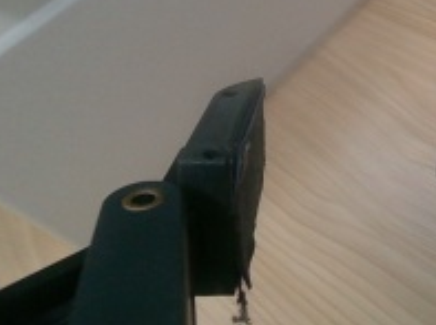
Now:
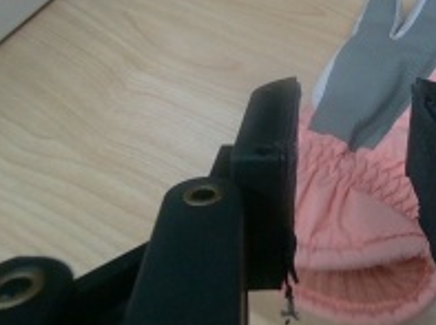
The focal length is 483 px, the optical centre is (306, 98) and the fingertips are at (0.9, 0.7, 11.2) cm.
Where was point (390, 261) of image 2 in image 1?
out of view
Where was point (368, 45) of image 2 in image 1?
out of view
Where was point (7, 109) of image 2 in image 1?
[286, 163]
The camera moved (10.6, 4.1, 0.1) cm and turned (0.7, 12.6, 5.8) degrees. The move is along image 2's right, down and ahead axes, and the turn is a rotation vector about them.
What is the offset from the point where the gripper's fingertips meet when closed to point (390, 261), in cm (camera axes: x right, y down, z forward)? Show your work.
Match in image 1: out of view, so can't triangulate
Depth by eye ≈ 18.5 cm
Right of the camera = (x − centre x) × depth / focal length = (390 − 306) × 18.5 / 483 = 3.2 cm
Down from the camera = (y − centre y) × depth / focal length = (261 − 98) × 18.5 / 483 = 6.2 cm
From the fingertips = (right, down, depth) − fingertips = (3.2, 6.2, 18.5) − (0.9, 0.7, 11.2) = (2.3, 5.5, 7.3) cm
Between the fingers? no
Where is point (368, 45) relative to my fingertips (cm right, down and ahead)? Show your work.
Match in image 1: out of view, so can't triangulate
Depth by eye ≈ 25.5 cm
Right of the camera = (x − centre x) × depth / focal length = (368 − 306) × 25.5 / 483 = 3.3 cm
Down from the camera = (y − centre y) × depth / focal length = (45 − 98) × 25.5 / 483 = -2.8 cm
From the fingertips = (right, down, depth) − fingertips = (3.3, -2.8, 25.5) − (0.9, 0.7, 11.2) = (2.4, -3.5, 14.3) cm
Between the fingers? no
